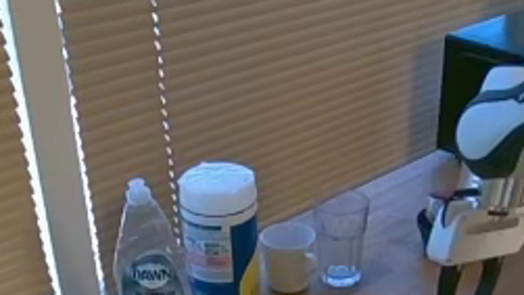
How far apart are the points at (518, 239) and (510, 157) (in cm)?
26.9
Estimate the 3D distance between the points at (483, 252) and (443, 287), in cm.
7.1
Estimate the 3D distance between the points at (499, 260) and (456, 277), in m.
0.105
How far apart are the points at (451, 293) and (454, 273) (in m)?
0.031
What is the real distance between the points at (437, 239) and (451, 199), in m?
0.053
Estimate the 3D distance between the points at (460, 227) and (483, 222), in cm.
5.8
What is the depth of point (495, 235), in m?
1.123
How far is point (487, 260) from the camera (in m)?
1.170
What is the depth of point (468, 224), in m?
1.070
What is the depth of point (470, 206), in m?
1.061
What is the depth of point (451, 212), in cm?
104.8
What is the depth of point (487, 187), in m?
1.066
